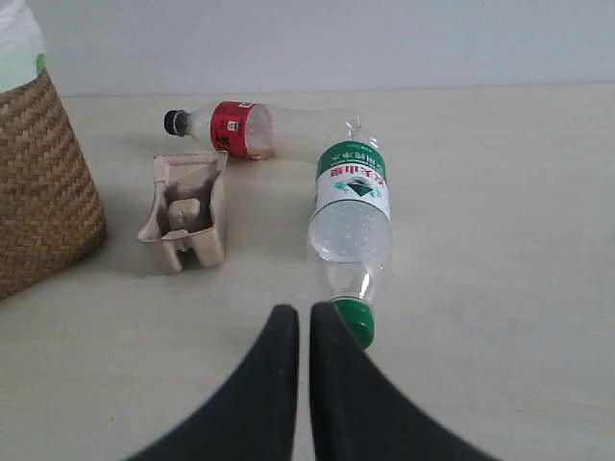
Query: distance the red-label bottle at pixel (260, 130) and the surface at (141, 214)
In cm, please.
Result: 15.2 cm
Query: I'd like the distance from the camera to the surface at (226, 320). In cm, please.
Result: 35.6 cm
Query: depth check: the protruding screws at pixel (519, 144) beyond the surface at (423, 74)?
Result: I can't find the protruding screws in this picture.
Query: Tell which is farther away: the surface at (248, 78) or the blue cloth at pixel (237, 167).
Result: The camera can't see the blue cloth from here.
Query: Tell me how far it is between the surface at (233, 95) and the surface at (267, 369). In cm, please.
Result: 66.2 cm
